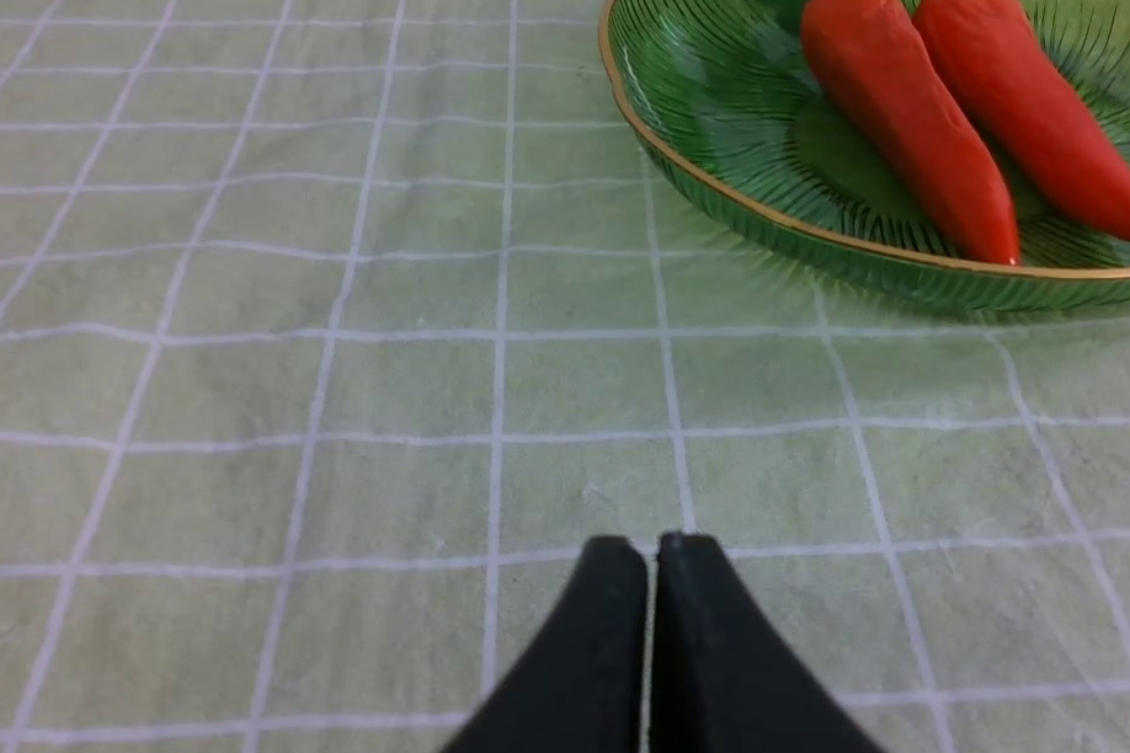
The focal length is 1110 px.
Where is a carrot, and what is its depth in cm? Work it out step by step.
Pixel: (868, 62)
Endpoints: (877, 150), (956, 104)
Apparent size = √((956 - 877)² + (150 - 104)²) = 91 px
Actual size ≈ 2.9 cm
Depth = focal length × actual size / apparent size = 1110 × 2.9 / 91 = 35.4 cm
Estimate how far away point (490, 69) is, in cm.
43.9
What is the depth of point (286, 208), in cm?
36.6
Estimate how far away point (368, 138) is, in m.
0.400
